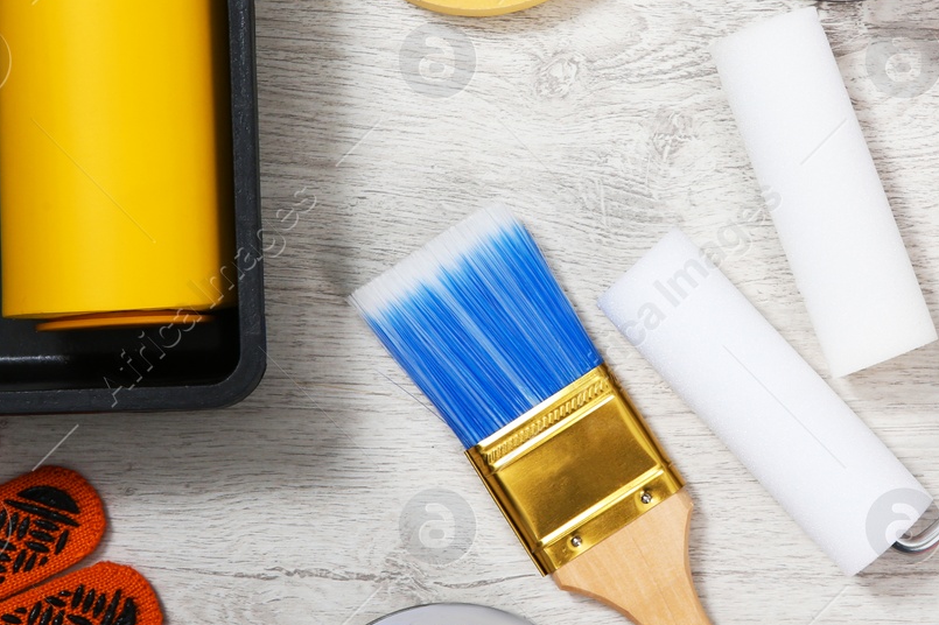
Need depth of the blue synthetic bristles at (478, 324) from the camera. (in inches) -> approx. 16.0 in
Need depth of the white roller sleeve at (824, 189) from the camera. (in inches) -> approx. 15.8 in
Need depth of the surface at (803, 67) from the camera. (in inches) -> approx. 15.7 in
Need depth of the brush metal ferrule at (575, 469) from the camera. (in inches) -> approx. 16.1 in
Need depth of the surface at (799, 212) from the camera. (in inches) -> approx. 15.9 in
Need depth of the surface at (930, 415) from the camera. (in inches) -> approx. 16.7 in
